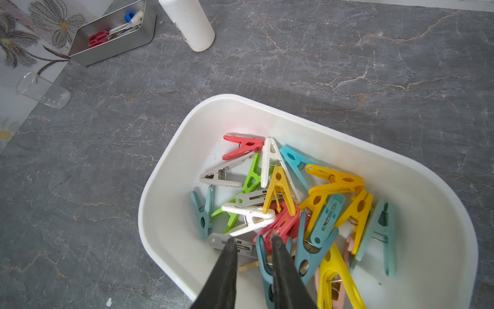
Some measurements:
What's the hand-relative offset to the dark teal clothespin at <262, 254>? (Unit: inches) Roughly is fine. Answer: right: 0, down: 3, forward: 2
